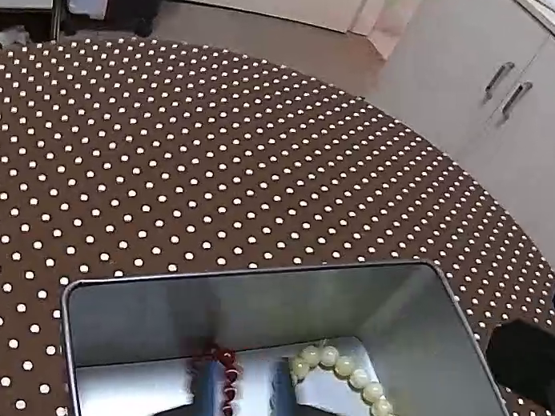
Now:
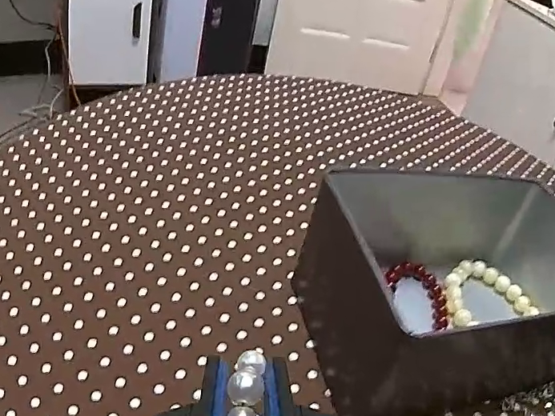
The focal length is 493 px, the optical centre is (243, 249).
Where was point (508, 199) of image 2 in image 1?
[390, 278]
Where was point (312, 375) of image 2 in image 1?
out of view
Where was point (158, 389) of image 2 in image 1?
out of view
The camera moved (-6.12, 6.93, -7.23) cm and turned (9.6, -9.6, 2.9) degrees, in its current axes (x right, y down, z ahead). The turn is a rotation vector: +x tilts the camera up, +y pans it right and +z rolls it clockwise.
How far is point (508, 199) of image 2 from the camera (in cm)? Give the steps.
In image 1: (390, 278)
Lens distortion: too large to triangulate
Estimated depth ≈ 25.0 cm
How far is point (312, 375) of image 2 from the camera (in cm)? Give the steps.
In image 1: out of view, so can't triangulate
Estimated depth ≈ 21.4 cm
